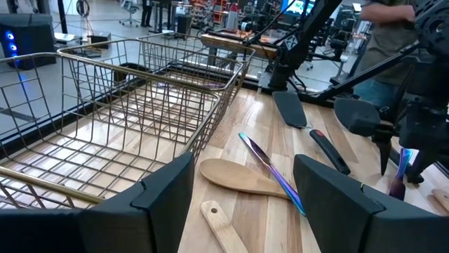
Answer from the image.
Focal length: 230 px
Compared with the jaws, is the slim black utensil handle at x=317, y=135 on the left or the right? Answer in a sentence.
To bring the tool in line with the slim black utensil handle at x=317, y=135, nudge it right.
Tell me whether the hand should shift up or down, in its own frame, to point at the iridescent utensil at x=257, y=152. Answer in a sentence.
For pointing at the iridescent utensil at x=257, y=152, the required vertical shift in gripper coordinates is down.
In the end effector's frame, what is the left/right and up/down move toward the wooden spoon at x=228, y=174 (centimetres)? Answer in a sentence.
To center the wooden spoon at x=228, y=174 on the tool axis, the gripper moves 0.7 cm to the left and 13.3 cm down.
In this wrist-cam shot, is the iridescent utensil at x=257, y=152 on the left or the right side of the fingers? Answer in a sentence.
To bring the tool in line with the iridescent utensil at x=257, y=152, nudge it right.
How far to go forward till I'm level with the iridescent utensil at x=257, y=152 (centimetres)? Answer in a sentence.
For the fingertips to be even with the iridescent utensil at x=257, y=152, the arm must advance 28.9 cm.
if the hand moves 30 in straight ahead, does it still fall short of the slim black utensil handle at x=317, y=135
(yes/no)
No
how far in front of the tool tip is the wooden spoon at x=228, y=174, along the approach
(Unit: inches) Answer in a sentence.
To be level with the wooden spoon at x=228, y=174, the gripper must still advance 8.5 in.
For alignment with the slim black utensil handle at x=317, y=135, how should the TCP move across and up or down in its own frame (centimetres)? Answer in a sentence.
The alignment correction needed for the slim black utensil handle at x=317, y=135 in the end effector's frame is 18.3 cm to the right and 12.1 cm down.
